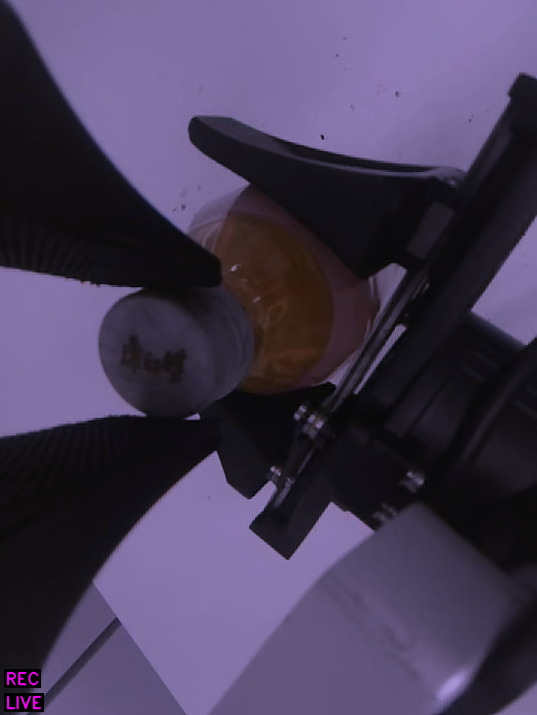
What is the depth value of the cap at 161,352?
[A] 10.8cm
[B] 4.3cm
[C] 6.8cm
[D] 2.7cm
A
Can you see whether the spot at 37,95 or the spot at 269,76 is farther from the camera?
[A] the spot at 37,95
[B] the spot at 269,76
B
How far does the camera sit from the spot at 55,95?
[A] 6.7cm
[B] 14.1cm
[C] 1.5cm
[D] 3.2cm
A
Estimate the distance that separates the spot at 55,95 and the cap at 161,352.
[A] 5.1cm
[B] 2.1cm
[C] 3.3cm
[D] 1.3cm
A
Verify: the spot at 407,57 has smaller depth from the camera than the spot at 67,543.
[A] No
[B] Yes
A
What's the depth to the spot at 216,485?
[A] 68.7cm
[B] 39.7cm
B
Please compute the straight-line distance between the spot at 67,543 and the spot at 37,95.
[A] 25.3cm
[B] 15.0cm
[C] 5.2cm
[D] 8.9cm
C
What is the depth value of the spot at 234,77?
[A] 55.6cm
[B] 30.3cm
B
